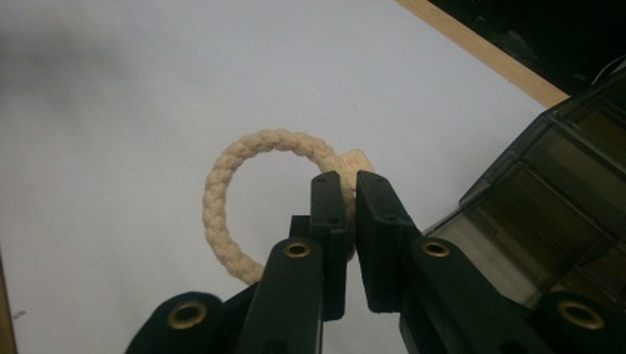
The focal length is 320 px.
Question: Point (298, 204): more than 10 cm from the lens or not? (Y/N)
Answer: Y.

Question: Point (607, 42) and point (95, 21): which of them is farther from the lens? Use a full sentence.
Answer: Checking point (607, 42) against point (95, 21), the farther from the camera turns out to be point (607, 42).

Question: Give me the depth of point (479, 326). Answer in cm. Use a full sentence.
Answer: The range from the camera to point (479, 326) is 4.8 cm.

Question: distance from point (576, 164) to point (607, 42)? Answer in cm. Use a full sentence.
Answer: The actual distance between point (576, 164) and point (607, 42) is close to 181.7 cm.

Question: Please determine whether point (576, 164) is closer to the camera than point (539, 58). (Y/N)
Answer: Y.

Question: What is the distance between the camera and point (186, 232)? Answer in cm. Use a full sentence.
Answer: From the lens, point (186, 232) is about 22.1 cm away.

